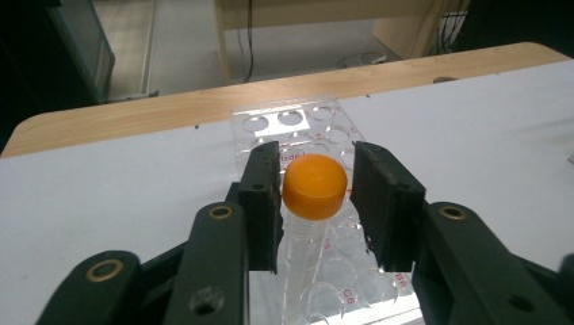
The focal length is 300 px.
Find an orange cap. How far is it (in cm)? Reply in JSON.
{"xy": [314, 186], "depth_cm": 8.0}
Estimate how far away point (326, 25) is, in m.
2.33
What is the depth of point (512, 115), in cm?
32.7
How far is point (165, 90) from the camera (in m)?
1.61
